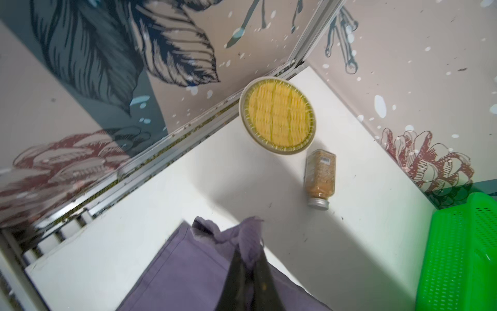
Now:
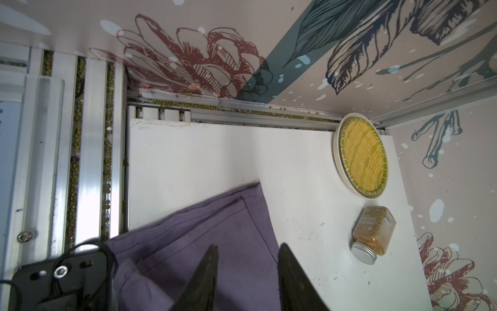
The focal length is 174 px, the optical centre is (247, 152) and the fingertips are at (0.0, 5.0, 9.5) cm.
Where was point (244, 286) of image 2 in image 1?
out of view
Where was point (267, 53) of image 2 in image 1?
[96, 127]
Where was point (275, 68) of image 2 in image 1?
[126, 123]
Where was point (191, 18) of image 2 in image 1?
out of view
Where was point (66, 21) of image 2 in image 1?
out of view
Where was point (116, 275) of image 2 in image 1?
out of view
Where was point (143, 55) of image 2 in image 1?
out of view
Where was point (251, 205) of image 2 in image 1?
[183, 248]
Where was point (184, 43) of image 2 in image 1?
[8, 185]
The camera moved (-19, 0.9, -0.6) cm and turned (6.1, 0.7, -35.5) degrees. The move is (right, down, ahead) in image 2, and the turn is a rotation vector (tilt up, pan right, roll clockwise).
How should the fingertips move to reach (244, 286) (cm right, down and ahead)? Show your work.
Same point in image 1: out of view, so can't triangulate
Depth by eye ~ 26.0 cm
Right of the camera ~ -0.5 cm
Down from the camera ~ 18.7 cm
From the fingertips = (right, down, depth) - fingertips = (-0.5, 18.7, 26.0) - (0.0, 5.0, 9.5) = (-0.5, 13.7, 16.5) cm
Between the fingers? no
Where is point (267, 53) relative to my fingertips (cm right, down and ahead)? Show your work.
Same point in image 1: (96, 127)
Lens distortion: small
With the camera's turn undone = (96, 127) rotated by (-6.1, -0.7, 35.5) degrees = (134, 63)
Disparity in x = 134 - 267 = -133 px
Pixels from centre = 134 - 247 = -113 px
Depth = (focal length * move right - pixels from centre * move ahead) / disparity = (174 * (-19) - (-113) * (-0.6)) / (-133) = (-3306 - 67.8) / (-133) = -3373.8 / (-133) = 25.4 cm
Right of the camera ~ 2.9 cm
Down from the camera ~ -13.5 cm
From the fingertips = (right, down, depth) - fingertips = (2.9, -13.5, 25.4) - (0.0, 5.0, 9.5) = (2.9, -18.5, 15.9) cm
Between the fingers? no
